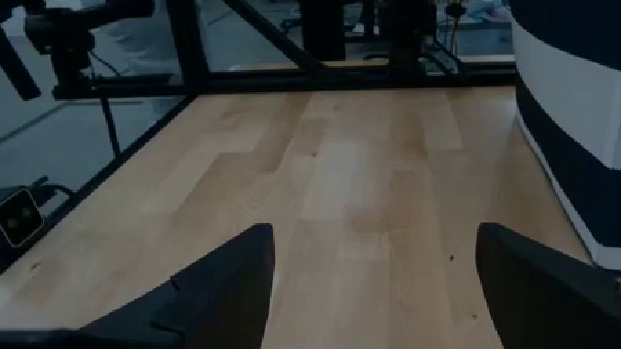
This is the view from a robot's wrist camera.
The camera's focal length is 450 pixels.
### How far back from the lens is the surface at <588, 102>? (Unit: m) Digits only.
0.314

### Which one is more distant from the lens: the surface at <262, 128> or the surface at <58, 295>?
surface at <262, 128>

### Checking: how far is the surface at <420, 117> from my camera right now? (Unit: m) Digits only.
0.633

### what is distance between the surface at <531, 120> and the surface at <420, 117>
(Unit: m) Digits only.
0.171

